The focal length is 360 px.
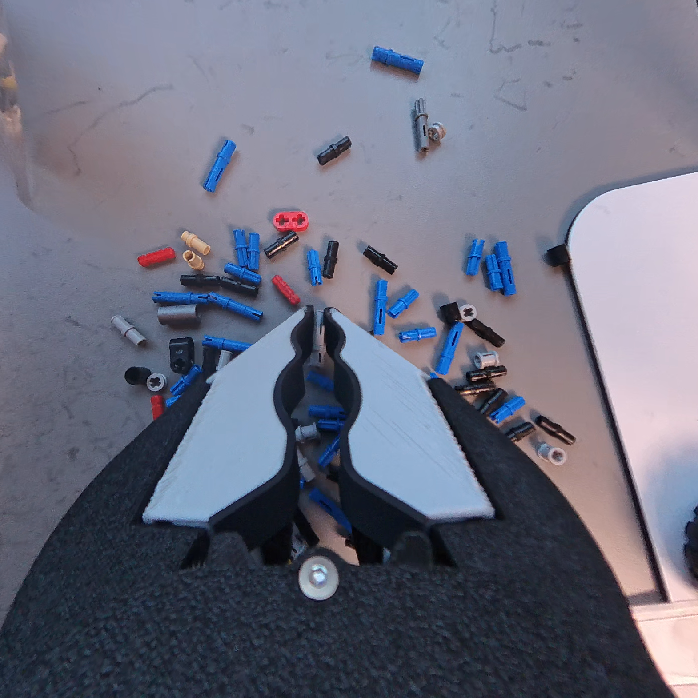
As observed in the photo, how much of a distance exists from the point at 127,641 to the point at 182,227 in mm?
152

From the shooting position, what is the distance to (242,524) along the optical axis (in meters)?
0.065

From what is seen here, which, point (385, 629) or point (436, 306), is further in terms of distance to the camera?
point (436, 306)

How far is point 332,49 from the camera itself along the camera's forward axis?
16.8 centimetres

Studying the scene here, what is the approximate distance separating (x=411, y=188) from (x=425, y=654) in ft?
0.544

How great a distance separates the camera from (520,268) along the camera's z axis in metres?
0.168

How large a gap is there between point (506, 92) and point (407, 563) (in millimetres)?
204

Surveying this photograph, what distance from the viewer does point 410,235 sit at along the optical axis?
165mm

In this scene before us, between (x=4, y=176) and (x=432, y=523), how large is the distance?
219 millimetres

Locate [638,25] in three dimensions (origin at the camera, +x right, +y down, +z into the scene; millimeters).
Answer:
(138, -156, 183)

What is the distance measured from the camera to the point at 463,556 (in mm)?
60

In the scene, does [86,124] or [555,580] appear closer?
[555,580]

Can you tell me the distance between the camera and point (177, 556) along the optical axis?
0.056m

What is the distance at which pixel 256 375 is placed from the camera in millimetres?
96

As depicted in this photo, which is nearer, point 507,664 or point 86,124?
point 507,664

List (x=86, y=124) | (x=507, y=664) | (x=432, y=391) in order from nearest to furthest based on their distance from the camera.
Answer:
(x=507, y=664), (x=432, y=391), (x=86, y=124)

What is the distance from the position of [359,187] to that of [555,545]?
150 millimetres

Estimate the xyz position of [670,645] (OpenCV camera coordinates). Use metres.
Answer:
(0.128, 0.119, 0.155)

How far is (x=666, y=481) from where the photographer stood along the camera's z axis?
161mm

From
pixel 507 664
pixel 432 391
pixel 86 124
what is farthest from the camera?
pixel 86 124

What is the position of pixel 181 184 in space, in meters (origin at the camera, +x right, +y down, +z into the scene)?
(-0.077, -0.075, 0.157)

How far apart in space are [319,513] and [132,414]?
9.0 centimetres

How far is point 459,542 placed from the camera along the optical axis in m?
0.062
